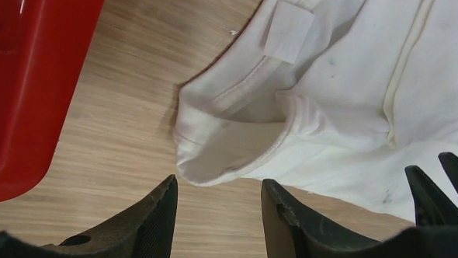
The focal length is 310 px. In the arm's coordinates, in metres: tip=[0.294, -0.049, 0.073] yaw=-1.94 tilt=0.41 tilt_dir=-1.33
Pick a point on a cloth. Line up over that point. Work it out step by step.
Cloth: at (375, 97)
Going straight down, the gripper lands at: (191, 122)
Offset right in the image ≈ 0.153 m
Offset up in the image ≈ -0.011 m (measured in the arm's xy plane; from this camera angle, the point appears above the landing spot)
Image right, in the arm's axes = (cos(yaw), sin(yaw)) = (cos(-1.94), sin(-1.94)) = (-0.361, -0.933)
Image up, in the arm's axes = (-sin(yaw), cos(yaw)) = (0.933, -0.361)
Move = offset right × image right + offset up × image up = 0.153 × (-0.361, -0.933) + (-0.011) × (0.933, -0.361) = (-0.065, -0.139) m
Target = tip + move = (0.294, -0.049) + (-0.065, -0.139) = (0.229, -0.188) m
Length of the move = √((-0.065)² + (-0.139)²) = 0.153 m
Already lined up (within 0.02 m)? 0.153 ≥ 0.02, so no
